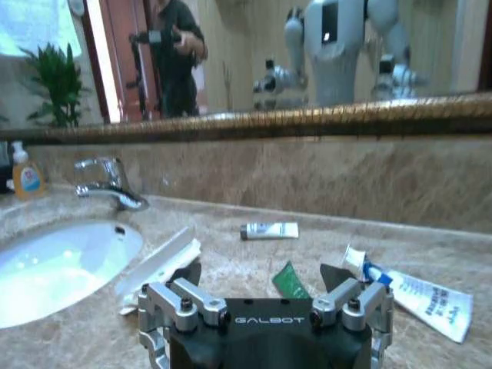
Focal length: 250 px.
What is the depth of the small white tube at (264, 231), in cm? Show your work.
Physical size: about 10.4 cm
Endpoints: (246, 231), (298, 231)
Size in pixels = 298 - 246 = 52 px
Depth = focal length * physical size / size in pixels = 250 * 10.4 / 52 = 50.0 cm
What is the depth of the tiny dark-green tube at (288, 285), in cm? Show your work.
Physical size: about 3.5 cm
Endpoints: (278, 291), (299, 279)
Size in pixels = sqrt((299 - 278)^2 + (291 - 279)^2) = 24 px
Depth = focal length * physical size / size in pixels = 250 * 3.5 / 24 = 36.5 cm
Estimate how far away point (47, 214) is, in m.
0.781
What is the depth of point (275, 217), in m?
0.570
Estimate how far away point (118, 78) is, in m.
1.734
